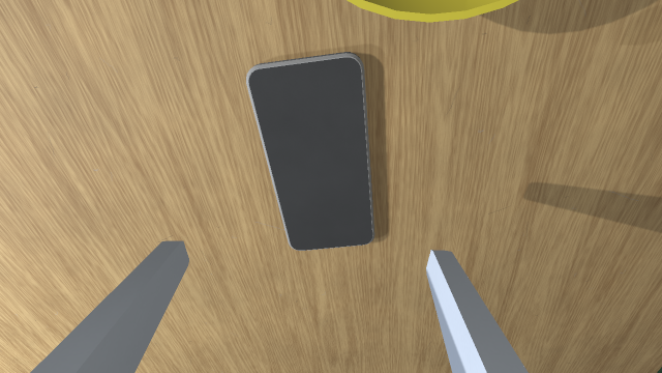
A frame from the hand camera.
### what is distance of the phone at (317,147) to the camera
7.6 inches

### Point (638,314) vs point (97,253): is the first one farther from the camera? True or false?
true

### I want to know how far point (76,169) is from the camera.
8.3 inches

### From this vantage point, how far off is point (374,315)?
11.7 inches

